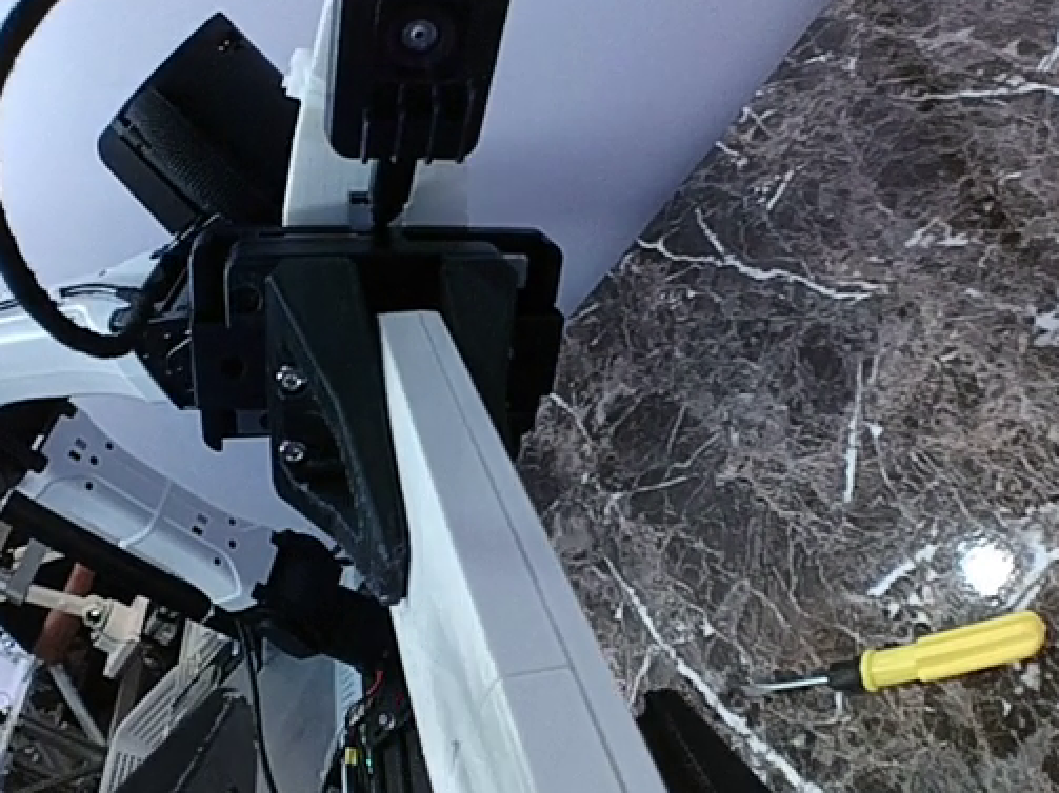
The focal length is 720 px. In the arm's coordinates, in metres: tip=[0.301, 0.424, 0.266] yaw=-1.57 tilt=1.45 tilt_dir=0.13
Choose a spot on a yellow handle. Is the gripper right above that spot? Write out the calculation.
Yellow handle: at (1007, 638)
Spot straight below the gripper: (456, 731)
Error right in the picture ≈ 0.056 m
Error up in the picture ≈ 0.059 m
Picture right, in the arm's axes = (cos(yaw), sin(yaw)) = (cos(-1.57), sin(-1.57)) = (0.001, -1.000)
Picture up, in the arm's axes = (-sin(yaw), cos(yaw)) = (1.000, 0.001)
Move = error right × picture right + error up × picture up = 0.056 × (0.001, -1.000) + 0.059 × (1.000, 0.001) = (0.059, -0.056) m
New position = tip + move = (0.301, 0.424) + (0.059, -0.056) = (0.360, 0.368) m
Distance to move = √(0.059² + (-0.056)²) = 0.081 m
Lined up (within 0.02 m)? 0.081 ≥ 0.02, so no
